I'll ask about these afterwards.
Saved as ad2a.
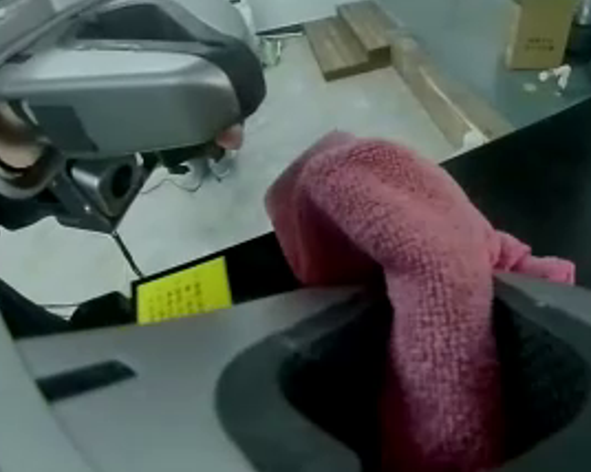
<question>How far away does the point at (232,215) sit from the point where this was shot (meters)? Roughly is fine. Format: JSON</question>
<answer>{"answer_m": 1.9}</answer>
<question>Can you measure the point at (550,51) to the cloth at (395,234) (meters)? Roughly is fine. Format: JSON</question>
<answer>{"answer_m": 2.1}</answer>
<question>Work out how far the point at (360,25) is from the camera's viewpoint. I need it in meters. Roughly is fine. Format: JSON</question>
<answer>{"answer_m": 2.4}</answer>
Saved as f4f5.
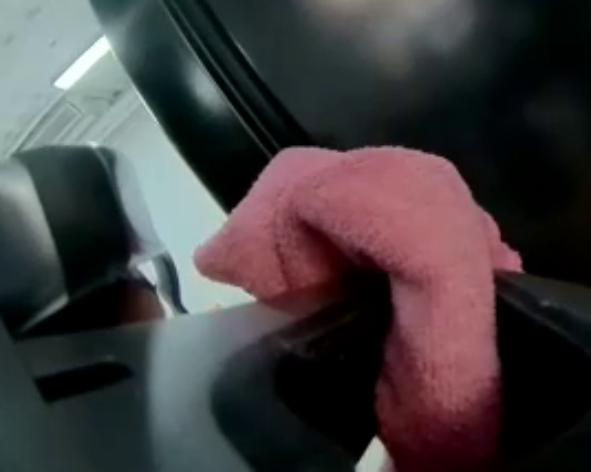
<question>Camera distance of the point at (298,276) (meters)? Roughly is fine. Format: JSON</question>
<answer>{"answer_m": 0.1}</answer>
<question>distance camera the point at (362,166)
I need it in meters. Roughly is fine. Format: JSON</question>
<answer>{"answer_m": 0.1}</answer>
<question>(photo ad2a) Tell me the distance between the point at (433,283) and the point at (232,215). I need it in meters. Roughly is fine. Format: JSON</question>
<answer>{"answer_m": 1.9}</answer>
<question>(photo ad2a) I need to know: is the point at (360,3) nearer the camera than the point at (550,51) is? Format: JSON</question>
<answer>{"answer": false}</answer>
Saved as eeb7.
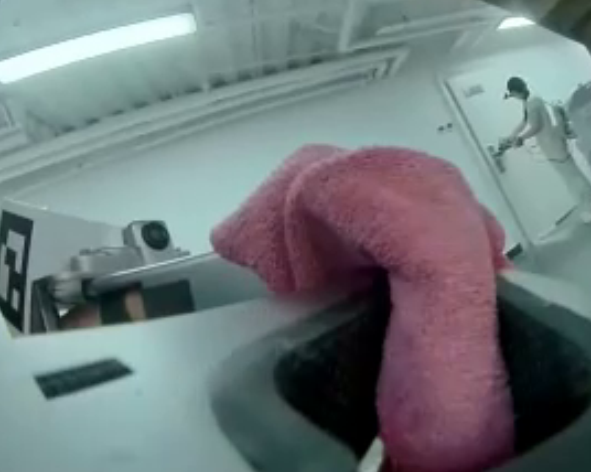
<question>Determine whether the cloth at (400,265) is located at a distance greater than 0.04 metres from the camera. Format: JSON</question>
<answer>{"answer": true}</answer>
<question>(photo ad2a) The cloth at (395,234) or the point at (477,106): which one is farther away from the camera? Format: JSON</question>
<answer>{"answer": "point at (477,106)"}</answer>
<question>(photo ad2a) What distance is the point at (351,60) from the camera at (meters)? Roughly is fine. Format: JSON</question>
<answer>{"answer_m": 2.3}</answer>
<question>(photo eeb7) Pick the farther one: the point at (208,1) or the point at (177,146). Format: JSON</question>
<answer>{"answer": "point at (177,146)"}</answer>
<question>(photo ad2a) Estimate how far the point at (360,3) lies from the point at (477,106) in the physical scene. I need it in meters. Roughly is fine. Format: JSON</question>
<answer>{"answer_m": 1.9}</answer>
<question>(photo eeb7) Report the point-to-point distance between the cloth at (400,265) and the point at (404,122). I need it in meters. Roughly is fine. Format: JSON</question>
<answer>{"answer_m": 3.3}</answer>
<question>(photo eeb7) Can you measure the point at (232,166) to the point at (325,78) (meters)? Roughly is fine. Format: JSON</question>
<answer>{"answer_m": 1.1}</answer>
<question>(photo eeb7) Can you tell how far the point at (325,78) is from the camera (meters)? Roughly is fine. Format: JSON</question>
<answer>{"answer_m": 2.7}</answer>
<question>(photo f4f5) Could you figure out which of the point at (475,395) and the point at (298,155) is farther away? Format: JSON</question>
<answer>{"answer": "point at (298,155)"}</answer>
